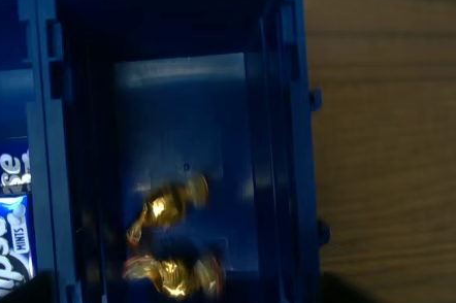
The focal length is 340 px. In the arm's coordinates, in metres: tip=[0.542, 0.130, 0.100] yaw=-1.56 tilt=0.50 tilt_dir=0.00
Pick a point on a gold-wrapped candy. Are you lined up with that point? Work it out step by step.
Gold-wrapped candy: at (167, 200)
Going straight down, the gripper lands at: (190, 219)
Gap right in the picture ≈ -0.014 m
Gap up in the picture ≈ 0.011 m
Picture right, in the arm's axes = (cos(yaw), sin(yaw)) = (cos(-1.56), sin(-1.56)) = (0.011, -1.000)
Picture up, in the arm's axes = (-sin(yaw), cos(yaw)) = (1.000, 0.011)
Move = gap right × picture right + gap up × picture up = -0.014 × (0.011, -1.000) + 0.011 × (1.000, 0.011) = (0.011, 0.014) m
New position = tip + move = (0.542, 0.130) + (0.011, 0.014) = (0.553, 0.144) m
Distance to move = √(0.011² + 0.014²) = 0.018 m
Lined up (within 0.02 m)? 0.018 < 0.02, so yes
